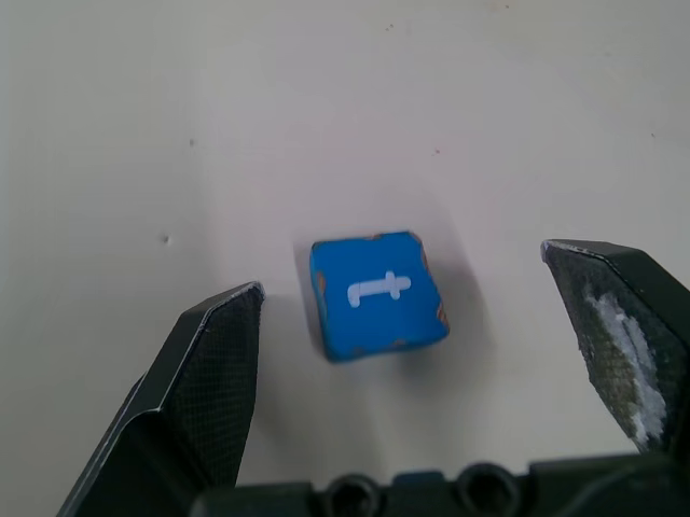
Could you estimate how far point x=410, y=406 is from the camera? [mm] Roughly 106 mm from the viewpoint.
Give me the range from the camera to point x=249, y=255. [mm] About 114 mm.
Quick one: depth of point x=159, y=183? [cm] Approximately 11.7 cm.
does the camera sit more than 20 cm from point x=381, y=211 No
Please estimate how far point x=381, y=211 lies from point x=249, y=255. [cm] Roughly 4.0 cm.
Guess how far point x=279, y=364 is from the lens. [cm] About 10.4 cm.
